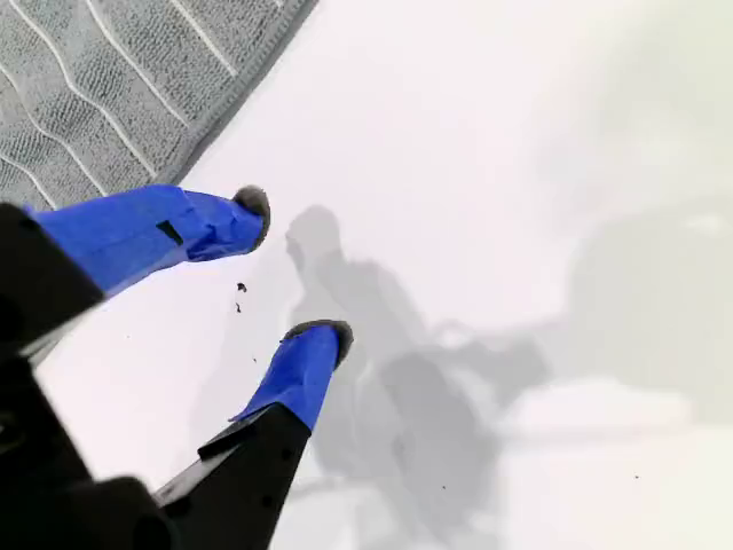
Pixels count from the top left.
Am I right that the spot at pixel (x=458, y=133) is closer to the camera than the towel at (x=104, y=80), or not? Yes
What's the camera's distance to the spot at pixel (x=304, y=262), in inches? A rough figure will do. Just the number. 7
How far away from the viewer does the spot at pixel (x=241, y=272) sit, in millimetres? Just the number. 182
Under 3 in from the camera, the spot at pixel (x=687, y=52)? No
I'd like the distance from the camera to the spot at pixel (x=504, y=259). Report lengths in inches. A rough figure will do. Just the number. 6
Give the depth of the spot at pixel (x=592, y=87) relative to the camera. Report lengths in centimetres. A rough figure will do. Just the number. 13
